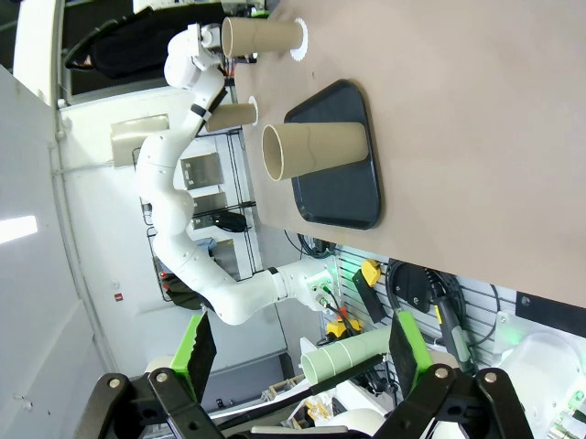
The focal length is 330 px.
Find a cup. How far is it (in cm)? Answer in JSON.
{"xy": [298, 150], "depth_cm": 45.7}
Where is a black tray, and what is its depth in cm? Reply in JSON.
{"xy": [341, 196], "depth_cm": 64.4}
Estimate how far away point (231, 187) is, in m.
4.405
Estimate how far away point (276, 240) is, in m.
3.838
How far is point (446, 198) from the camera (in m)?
0.397
